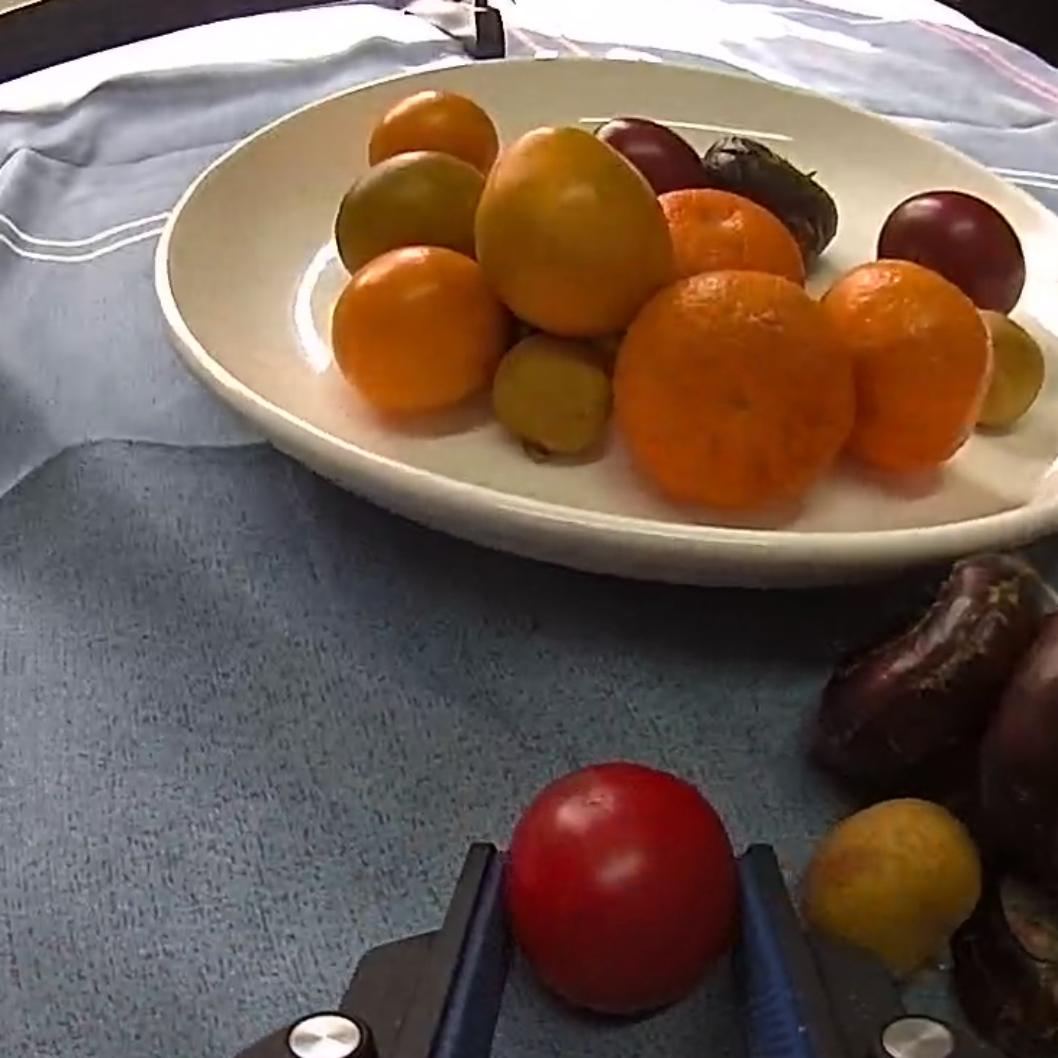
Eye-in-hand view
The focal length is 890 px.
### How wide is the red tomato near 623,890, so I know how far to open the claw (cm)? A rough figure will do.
3 cm

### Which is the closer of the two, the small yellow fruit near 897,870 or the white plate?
The small yellow fruit

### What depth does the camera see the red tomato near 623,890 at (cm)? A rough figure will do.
10 cm

